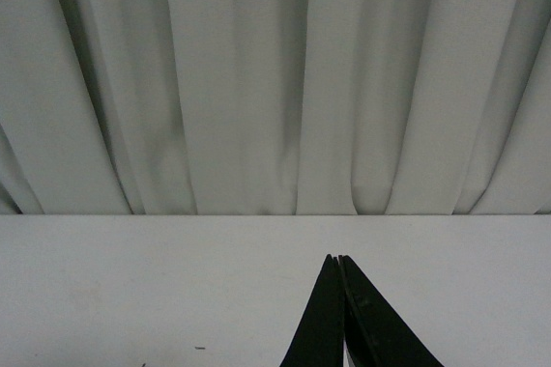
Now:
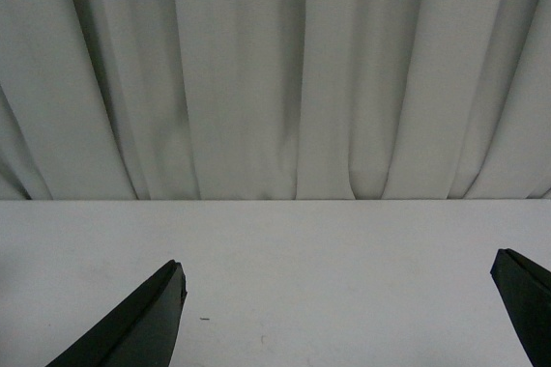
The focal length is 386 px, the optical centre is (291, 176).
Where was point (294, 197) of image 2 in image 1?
[294, 212]
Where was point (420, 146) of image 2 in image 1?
[425, 162]
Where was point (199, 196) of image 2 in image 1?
[196, 211]
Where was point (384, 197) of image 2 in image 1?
[387, 212]
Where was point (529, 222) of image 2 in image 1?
[538, 240]
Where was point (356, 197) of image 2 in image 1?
[358, 212]
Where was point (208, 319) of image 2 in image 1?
[203, 348]
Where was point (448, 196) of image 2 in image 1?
[453, 212]
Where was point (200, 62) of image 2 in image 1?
[196, 75]
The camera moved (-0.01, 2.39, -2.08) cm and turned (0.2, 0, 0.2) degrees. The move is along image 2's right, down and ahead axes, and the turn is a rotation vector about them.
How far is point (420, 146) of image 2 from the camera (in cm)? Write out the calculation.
In image 1: (425, 162)
Lens distortion: small
Corrected for the turn = (425, 162) rotated by (-0.2, 0, -0.2) degrees = (425, 163)
Shift in y = 163 - 146 = 17 px
Pixels from centre = 163 - 176 = -13 px
Depth = (focal length * move down - pixels from centre * move ahead) / shift = (386 * 2.39 - (-13) * (-2.08)) / 17 = (922.54 - 27.04) / 17 = 895.5 / 17 = 52.7 cm
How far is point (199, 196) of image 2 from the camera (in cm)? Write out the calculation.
In image 1: (196, 211)
Lens distortion: small
Corrected for the turn = (196, 211) rotated by (-0.2, 0, -0.2) degrees = (196, 213)
Shift in y = 213 - 196 = 17 px
Pixels from centre = 213 - 176 = 37 px
Depth = (focal length * move down - pixels from centre * move ahead) / shift = (386 * 2.39 - 37 * (-2.08)) / 17 = (922.54 - (-76.96)) / 17 = 999.5 / 17 = 58.8 cm
